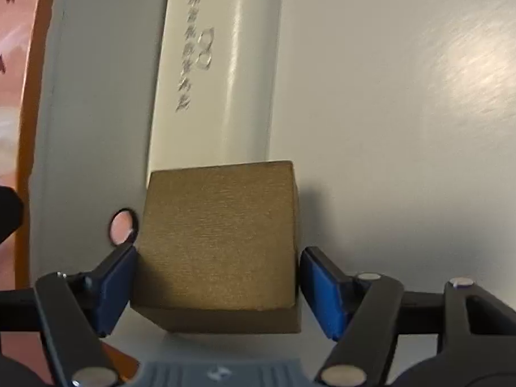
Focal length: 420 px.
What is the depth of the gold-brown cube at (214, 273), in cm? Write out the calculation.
Real size: about 5.6 cm
Opposite edges: (213, 166), (215, 333)
Size in the image = sqrt((215 - 213)^2 + (333 - 166)^2) = 167 px
Distance from the camera = focal length * real size / size in the image = 420 * 5.6 / 167 = 14.1 cm
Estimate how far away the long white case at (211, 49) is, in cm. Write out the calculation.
Real size: about 6.5 cm
Opposite edges: (160, 45), (276, 56)
Size in the image = sqrt((276 - 160)^2 + (56 - 45)^2) = 117 px
Distance from the camera = focal length * real size / size in the image = 420 * 6.5 / 117 = 23.3 cm
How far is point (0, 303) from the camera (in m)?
0.076
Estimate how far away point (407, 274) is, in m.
0.185
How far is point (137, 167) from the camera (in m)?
0.227
